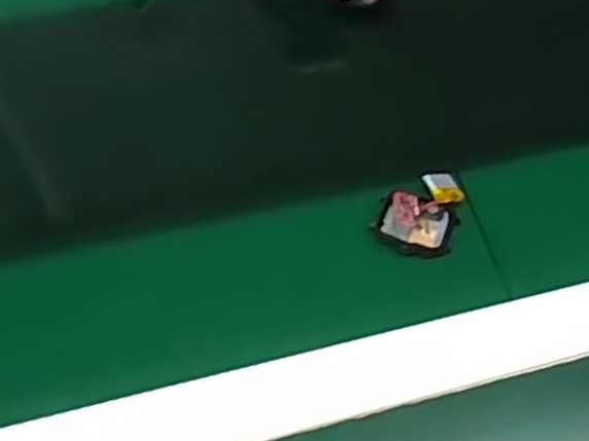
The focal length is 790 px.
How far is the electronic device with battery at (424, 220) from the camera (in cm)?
46.9
